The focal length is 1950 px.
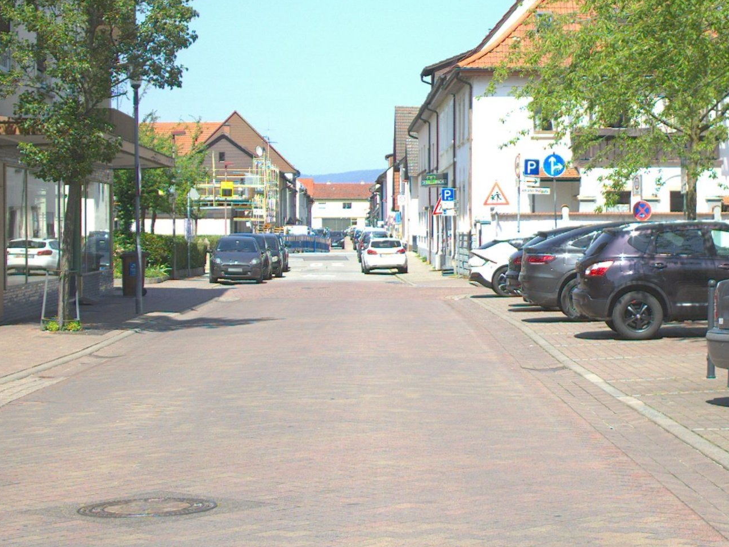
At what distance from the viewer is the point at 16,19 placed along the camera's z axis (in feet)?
96.9

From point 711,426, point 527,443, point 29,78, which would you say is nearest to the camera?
point 527,443

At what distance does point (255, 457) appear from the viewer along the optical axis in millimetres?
13349

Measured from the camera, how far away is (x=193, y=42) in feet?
97.3

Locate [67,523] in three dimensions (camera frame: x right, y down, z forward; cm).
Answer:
(-162, 136, 1069)

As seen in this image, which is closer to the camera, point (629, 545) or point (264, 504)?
point (629, 545)

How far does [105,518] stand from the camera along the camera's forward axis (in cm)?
1085

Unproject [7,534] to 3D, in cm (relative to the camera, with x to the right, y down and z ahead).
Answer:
(-188, 137, 1033)

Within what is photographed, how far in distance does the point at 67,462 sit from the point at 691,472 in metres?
4.24

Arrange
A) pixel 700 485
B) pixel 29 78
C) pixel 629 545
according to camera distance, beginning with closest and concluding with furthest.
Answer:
pixel 629 545
pixel 700 485
pixel 29 78

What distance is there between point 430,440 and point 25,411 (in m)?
4.46

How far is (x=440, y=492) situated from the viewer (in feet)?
37.9

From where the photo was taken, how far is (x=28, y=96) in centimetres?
2971

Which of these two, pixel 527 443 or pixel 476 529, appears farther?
pixel 527 443

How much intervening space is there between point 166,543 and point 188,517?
0.87 metres

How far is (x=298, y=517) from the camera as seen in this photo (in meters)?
10.7

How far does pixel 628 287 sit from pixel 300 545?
17.4 metres

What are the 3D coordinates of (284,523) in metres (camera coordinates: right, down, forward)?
(-0.43, 1.33, 10.46)

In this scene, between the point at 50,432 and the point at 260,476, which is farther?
the point at 50,432

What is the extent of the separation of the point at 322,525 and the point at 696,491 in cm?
257

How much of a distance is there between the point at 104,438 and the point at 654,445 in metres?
4.17

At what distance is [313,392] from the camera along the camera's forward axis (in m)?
18.5

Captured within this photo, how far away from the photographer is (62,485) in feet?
40.3
